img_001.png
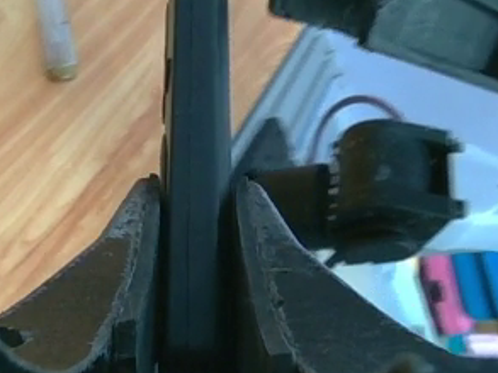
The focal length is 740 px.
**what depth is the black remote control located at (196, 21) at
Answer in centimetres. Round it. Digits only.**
14

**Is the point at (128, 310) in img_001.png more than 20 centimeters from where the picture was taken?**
Nope.

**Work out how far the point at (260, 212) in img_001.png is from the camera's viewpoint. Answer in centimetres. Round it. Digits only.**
12

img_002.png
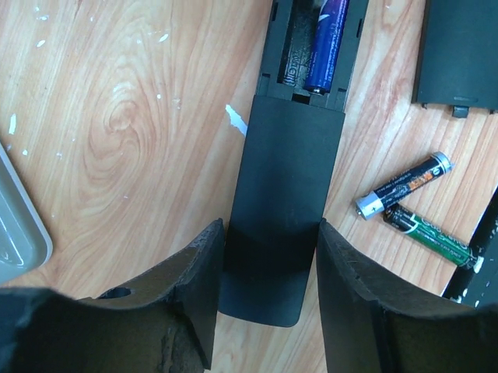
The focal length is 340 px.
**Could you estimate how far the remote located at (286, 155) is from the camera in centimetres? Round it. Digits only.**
14

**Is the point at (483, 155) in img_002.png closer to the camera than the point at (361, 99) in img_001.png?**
Yep.

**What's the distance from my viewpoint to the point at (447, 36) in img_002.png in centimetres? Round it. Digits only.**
13

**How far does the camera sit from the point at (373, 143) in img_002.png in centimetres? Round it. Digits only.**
14

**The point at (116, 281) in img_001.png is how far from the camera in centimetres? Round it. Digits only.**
9

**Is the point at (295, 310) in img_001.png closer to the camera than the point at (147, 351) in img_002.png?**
Nope.

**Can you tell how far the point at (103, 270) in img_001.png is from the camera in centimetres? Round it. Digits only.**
10

